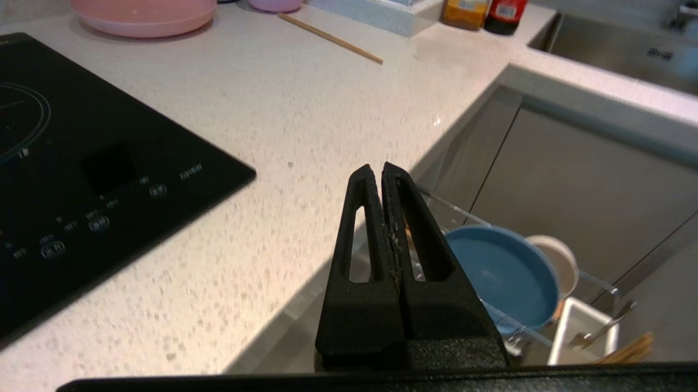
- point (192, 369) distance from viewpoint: 8 in
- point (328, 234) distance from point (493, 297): 15 in
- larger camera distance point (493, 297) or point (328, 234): point (493, 297)
